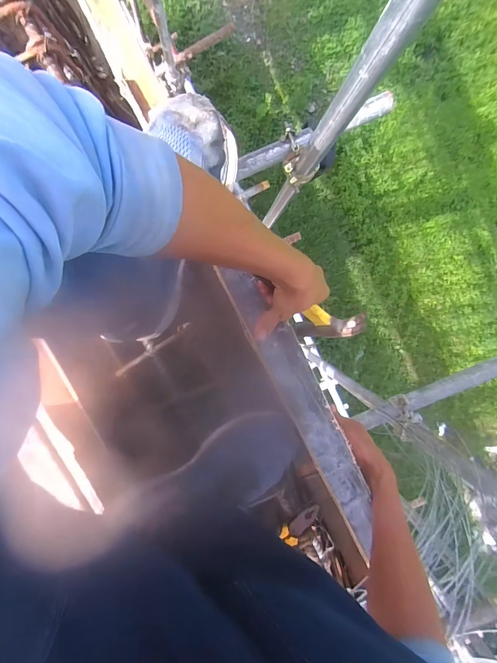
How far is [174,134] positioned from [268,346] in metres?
0.26

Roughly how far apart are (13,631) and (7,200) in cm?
25.8

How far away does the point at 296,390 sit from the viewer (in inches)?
18.38

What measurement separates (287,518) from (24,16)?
81.8cm

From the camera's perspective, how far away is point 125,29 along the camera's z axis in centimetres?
43.1

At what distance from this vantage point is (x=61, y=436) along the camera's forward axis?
50.3cm

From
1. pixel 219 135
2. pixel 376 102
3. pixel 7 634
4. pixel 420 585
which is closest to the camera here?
pixel 7 634

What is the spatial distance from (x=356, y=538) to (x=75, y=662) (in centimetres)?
39.4

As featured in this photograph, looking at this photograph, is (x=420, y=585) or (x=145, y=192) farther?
(x=420, y=585)

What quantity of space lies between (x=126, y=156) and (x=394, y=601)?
1.695ft

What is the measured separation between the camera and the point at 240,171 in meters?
0.89

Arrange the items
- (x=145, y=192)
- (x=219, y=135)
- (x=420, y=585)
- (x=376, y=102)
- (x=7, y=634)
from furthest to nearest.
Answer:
(x=376, y=102), (x=420, y=585), (x=219, y=135), (x=7, y=634), (x=145, y=192)

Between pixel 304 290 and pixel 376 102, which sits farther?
pixel 376 102

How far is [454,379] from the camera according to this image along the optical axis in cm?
96.1

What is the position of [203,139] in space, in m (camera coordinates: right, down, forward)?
(-0.046, -0.193, 0.351)

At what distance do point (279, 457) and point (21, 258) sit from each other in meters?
0.48

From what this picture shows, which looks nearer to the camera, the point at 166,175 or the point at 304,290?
the point at 166,175

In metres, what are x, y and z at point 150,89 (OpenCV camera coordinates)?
(-0.125, -0.307, 0.444)

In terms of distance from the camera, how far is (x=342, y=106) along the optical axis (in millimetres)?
548

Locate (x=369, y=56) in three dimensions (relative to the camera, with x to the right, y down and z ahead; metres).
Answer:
(0.152, -0.347, 0.440)

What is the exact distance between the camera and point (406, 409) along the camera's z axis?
0.95 metres

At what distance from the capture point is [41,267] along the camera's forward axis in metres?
0.13

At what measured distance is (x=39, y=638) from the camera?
0.22m
